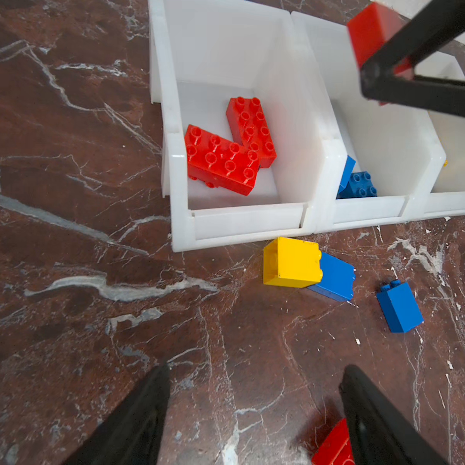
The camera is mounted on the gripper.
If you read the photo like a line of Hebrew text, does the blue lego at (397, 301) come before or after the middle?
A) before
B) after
A
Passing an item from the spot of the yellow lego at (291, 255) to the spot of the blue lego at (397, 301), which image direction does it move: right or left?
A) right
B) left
A
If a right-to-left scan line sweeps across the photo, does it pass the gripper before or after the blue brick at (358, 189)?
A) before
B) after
B
